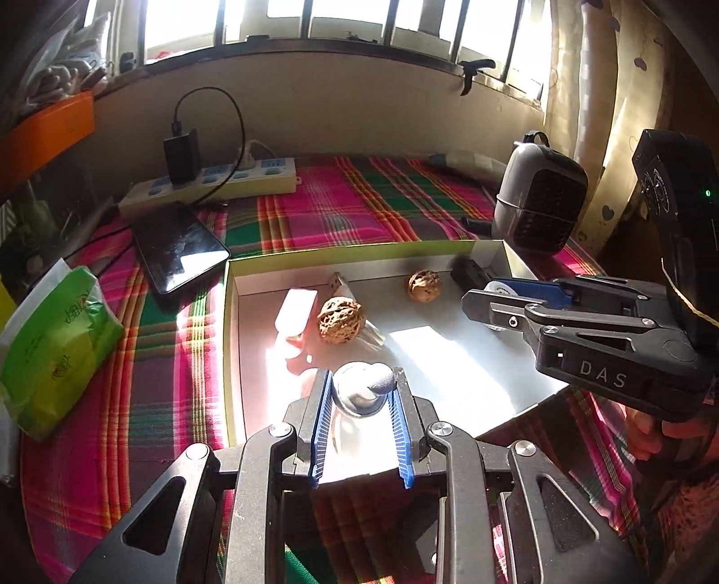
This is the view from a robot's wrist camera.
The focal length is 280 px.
- the grey fan heater at (537, 202) depth from viewpoint: 24cm.
- the dark phone at (180, 249) depth from viewpoint: 22cm.
- the power strip at (211, 184) depth from viewpoint: 28cm.
- the shiny metal ball at (360, 391) depth from viewpoint: 11cm.
- the point at (184, 288) depth from viewpoint: 19cm.
- the point at (373, 338) depth from viewpoint: 18cm.
